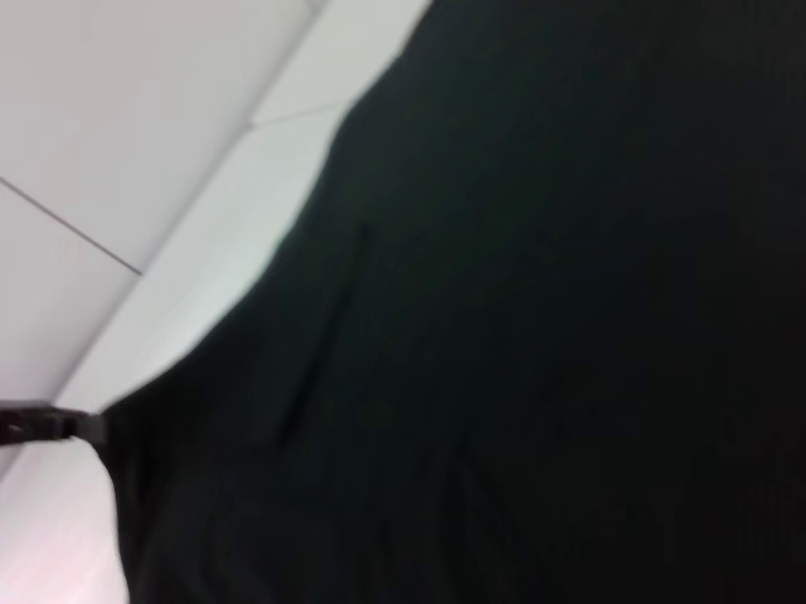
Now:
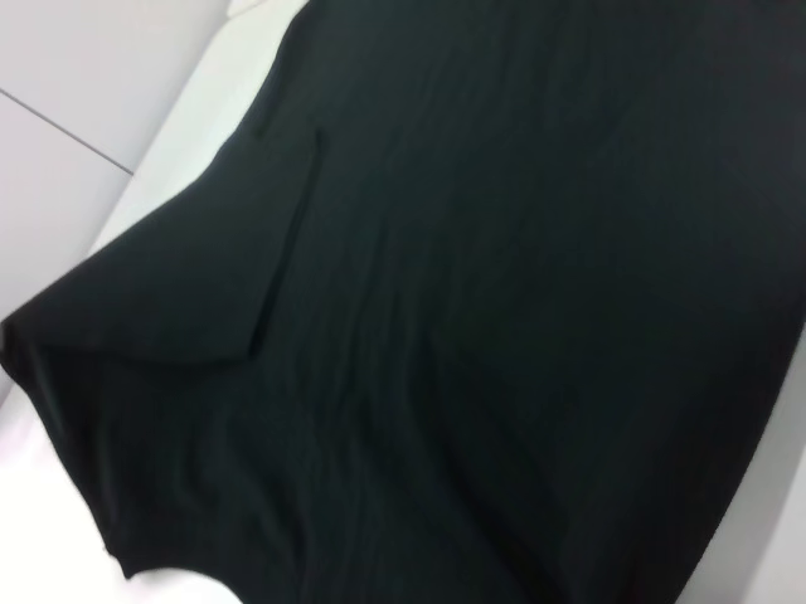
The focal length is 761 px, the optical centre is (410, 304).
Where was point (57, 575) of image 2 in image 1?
out of view
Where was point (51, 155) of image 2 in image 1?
[60, 254]
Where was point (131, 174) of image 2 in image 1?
[140, 274]
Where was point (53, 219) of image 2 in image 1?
[57, 319]
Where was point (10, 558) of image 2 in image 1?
out of view
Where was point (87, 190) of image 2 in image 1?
[94, 290]
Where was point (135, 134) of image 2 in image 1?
[148, 234]
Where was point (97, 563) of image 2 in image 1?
out of view
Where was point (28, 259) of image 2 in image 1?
[27, 360]
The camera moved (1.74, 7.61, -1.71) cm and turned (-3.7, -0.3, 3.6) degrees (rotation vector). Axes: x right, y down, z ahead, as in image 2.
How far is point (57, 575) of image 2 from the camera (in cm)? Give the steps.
Match in image 1: out of view, so can't triangulate
Depth by eye ~ 49.7 cm
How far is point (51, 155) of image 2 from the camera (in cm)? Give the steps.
Match in image 1: (60, 254)
Lens distortion: small
With the camera's turn undone = (60, 254) rotated by (3.7, 0.3, -3.6) degrees = (59, 227)
Parallax in y = 227 - 155 = 72 px
Pixels from centre = 227 - 304 = -77 px
Depth = (focal length * move down - pixels from centre * move ahead) / parallax = (761 * 7.61 - (-77) * (-1.71)) / 72 = (5791.21 - 131.67) / 72 = 5659.54 / 72 = 78.6 cm
